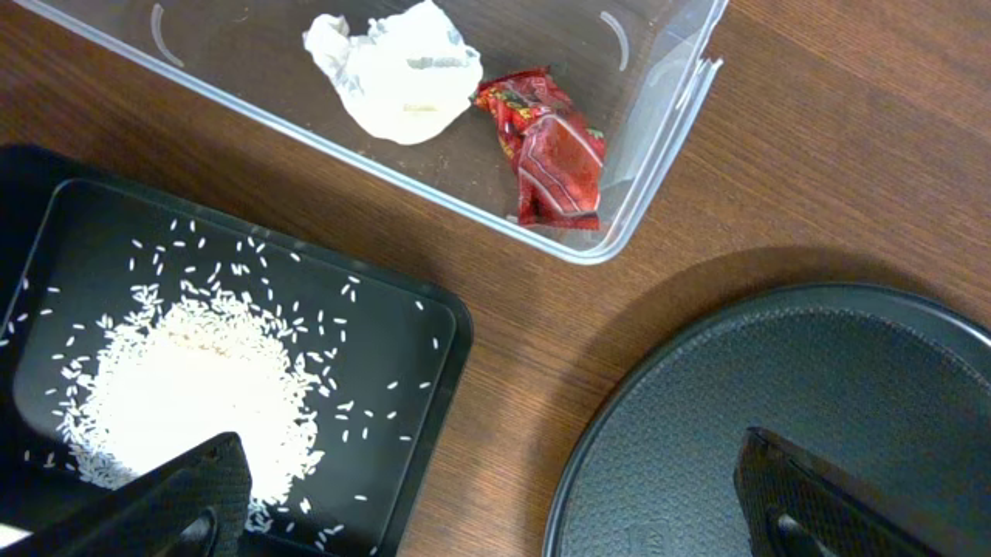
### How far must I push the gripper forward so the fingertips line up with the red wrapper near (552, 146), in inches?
7.6 in more.

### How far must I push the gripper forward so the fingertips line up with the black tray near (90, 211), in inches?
8.2 in more.

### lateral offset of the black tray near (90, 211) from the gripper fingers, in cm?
Estimate: 23.8 cm to the left.

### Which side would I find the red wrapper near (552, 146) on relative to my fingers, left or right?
Right, no doubt.

